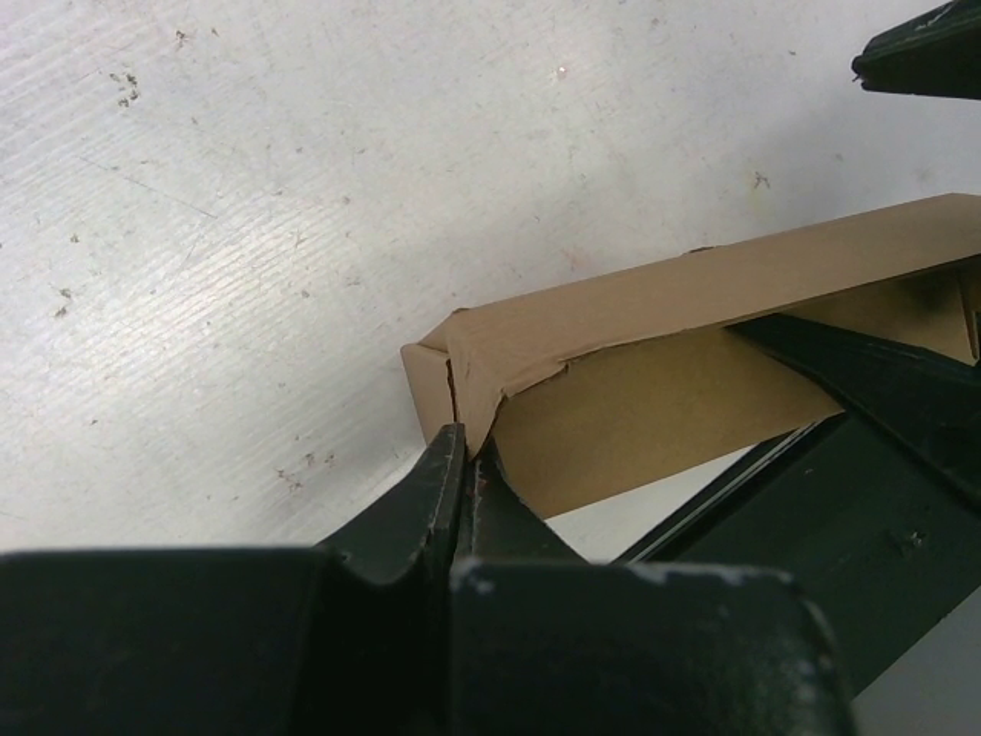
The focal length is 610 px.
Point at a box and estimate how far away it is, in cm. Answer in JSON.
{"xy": [607, 384], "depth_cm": 17.7}
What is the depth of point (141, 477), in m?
0.223
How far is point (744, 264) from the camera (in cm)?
17.1
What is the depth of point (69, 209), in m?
0.210
